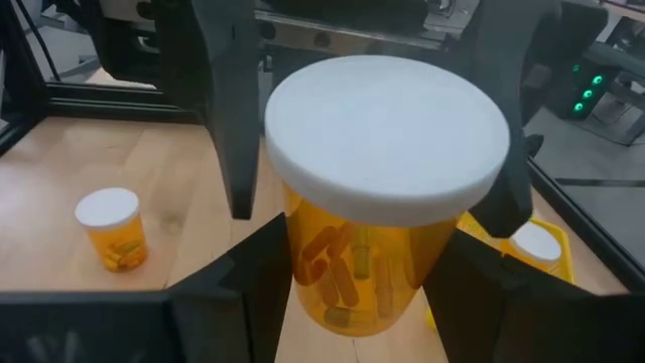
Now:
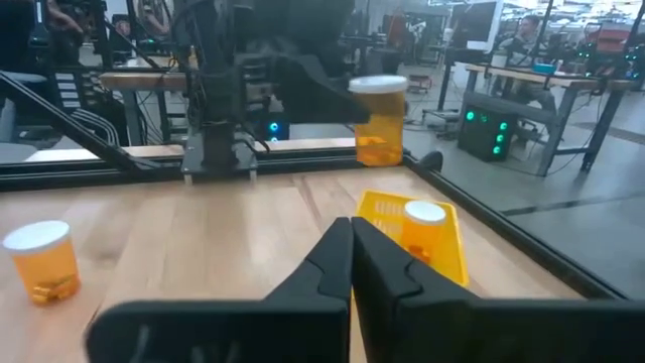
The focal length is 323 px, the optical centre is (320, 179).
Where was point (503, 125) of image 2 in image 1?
[597, 79]
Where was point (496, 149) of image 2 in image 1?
[578, 106]
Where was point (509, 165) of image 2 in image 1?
[589, 127]
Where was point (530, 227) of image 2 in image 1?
[593, 202]
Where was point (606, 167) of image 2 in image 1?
out of view
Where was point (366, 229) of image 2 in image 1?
on the gripper
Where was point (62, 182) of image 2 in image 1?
[127, 114]
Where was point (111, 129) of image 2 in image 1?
hidden
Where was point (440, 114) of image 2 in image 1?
hidden
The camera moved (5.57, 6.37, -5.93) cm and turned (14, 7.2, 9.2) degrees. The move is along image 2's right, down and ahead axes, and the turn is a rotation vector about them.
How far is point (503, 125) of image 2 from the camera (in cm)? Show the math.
In image 1: (597, 79)
Lens distortion: small
Corrected for the turn = (597, 79) rotated by (-14, -7.2, -9.2) degrees = (511, 132)
Disparity in x = 511 − 503 = 8 px, too small to triangulate
Estimated depth ≈ 326.9 cm
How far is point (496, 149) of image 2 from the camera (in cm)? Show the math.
In image 1: (578, 106)
Lens distortion: small
Corrected for the turn = (578, 106) rotated by (-14, -7.2, -9.2) degrees = (503, 156)
Disparity in x = 503 − 496 = 7 px, too small to triangulate
Estimated depth ≈ 339.8 cm
